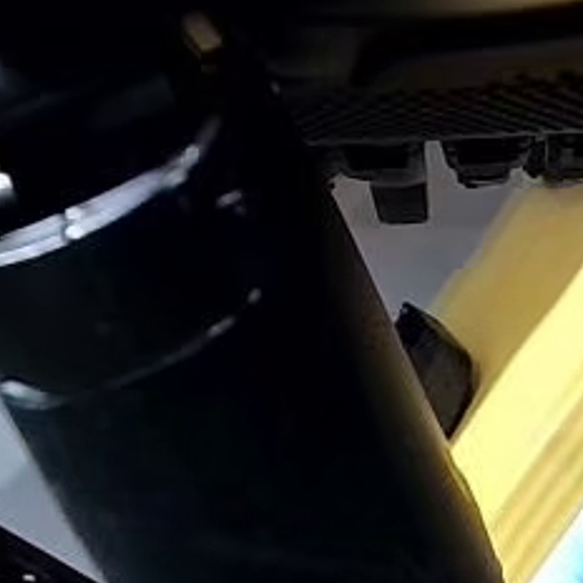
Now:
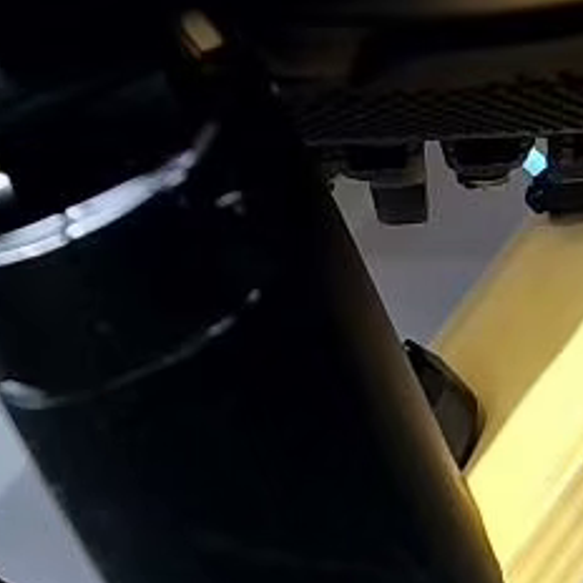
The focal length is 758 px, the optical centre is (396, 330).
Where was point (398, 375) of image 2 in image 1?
on the gripper
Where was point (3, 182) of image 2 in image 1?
on the gripper
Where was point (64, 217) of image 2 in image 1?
on the gripper
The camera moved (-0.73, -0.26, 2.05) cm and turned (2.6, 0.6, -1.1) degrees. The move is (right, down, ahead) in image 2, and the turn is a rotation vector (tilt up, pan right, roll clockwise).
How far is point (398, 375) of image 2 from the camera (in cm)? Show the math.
Same point in image 1: it moves with the camera, so can't triangulate
Estimated depth ≈ 8.1 cm
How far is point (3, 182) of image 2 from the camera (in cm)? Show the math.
Same point in image 1: it moves with the camera, so can't triangulate
Estimated depth ≈ 6.8 cm
